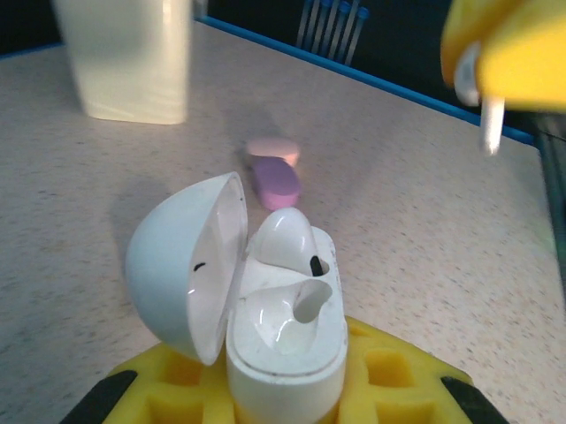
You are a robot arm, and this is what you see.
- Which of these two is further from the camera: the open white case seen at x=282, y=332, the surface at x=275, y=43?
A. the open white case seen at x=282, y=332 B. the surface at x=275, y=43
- B
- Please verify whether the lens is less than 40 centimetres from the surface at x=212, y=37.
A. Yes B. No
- B
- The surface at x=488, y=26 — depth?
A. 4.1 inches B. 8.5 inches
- A
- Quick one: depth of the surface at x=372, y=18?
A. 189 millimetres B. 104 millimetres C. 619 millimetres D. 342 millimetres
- C
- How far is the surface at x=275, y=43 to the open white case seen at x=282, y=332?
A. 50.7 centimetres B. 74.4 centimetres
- B
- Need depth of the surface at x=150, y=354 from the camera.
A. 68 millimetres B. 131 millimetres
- A
